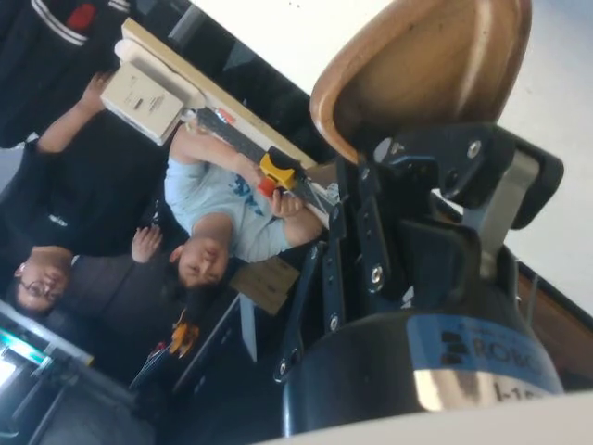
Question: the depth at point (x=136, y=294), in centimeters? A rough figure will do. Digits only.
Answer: 416

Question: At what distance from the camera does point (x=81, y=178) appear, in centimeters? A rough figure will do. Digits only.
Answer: 190

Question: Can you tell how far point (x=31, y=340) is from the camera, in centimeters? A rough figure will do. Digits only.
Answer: 377

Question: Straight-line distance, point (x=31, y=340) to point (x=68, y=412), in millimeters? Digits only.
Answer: 595

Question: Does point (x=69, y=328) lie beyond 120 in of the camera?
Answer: Yes.

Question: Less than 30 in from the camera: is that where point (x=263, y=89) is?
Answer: No.

